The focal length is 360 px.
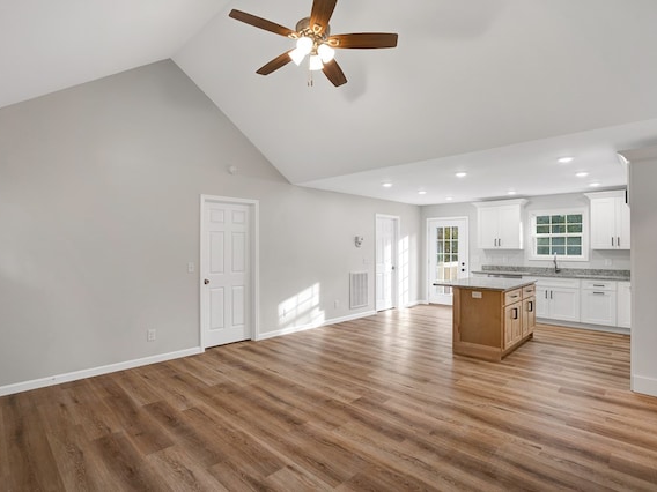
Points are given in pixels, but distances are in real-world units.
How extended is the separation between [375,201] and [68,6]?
19.5 ft

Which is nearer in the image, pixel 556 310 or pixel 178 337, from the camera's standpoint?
pixel 178 337

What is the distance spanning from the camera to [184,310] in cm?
456

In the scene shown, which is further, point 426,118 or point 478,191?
point 478,191

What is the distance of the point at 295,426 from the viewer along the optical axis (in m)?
2.79

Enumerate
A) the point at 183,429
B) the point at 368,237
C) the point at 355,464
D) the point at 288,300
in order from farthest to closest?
the point at 368,237, the point at 288,300, the point at 183,429, the point at 355,464

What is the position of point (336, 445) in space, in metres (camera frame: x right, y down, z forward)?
(0.05, 1.42, 2.53)

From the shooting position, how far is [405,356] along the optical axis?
15.0ft

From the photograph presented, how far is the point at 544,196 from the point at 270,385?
6.35 metres

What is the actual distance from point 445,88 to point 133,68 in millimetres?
3507

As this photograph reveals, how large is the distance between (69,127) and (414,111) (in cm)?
361

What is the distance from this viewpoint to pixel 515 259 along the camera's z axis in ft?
24.4

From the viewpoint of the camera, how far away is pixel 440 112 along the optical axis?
3560 millimetres

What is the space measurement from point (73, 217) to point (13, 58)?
5.48 ft

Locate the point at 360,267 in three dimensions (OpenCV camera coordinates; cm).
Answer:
(63, 42, 710)

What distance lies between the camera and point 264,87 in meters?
4.15

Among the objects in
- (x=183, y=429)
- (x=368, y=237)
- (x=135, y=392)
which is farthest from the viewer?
(x=368, y=237)

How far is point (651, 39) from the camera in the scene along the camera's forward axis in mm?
2441

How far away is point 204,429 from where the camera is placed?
9.00 feet

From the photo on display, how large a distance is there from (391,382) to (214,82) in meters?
4.13

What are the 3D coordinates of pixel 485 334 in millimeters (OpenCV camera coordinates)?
(1948, 1101, 4504)

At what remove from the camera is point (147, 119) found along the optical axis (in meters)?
4.24
